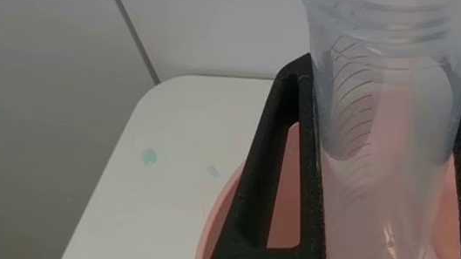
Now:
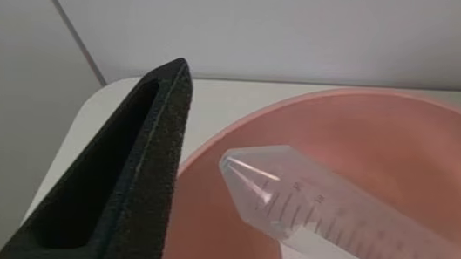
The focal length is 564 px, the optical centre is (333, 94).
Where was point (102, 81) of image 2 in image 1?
[156, 79]
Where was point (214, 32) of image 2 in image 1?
[267, 34]
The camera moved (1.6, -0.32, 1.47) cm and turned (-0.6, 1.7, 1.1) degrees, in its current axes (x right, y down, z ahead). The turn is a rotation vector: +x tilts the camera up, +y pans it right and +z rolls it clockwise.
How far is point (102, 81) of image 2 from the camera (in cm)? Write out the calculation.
In image 1: (156, 79)
Lens distortion: small
With the camera's turn undone = (156, 79) rotated by (0.6, -1.7, -1.1) degrees = (137, 77)
Shift in x = 137 - 102 = 35 px
Pixels from centre = 137 - 333 = -196 px
Depth = (focal length · move right - pixels from centre · move ahead) / shift = (564 · 1.6 - (-196) · 1.47) / 35 = (902.4 - (-288.12)) / 35 = 1190.52 / 35 = 34.0 cm
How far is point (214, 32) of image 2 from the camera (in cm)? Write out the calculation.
In image 1: (267, 34)
Lens distortion: small
With the camera's turn undone = (267, 34) rotated by (0.6, -1.7, -1.1) degrees = (249, 29)
Shift in x = 249 - 214 = 35 px
Pixels from centre = 249 - 333 = -84 px
Depth = (focal length · move right - pixels from centre · move ahead) / shift = (564 · 1.6 - (-84) · 1.47) / 35 = (902.4 - (-123.48)) / 35 = 1025.88 / 35 = 29.3 cm
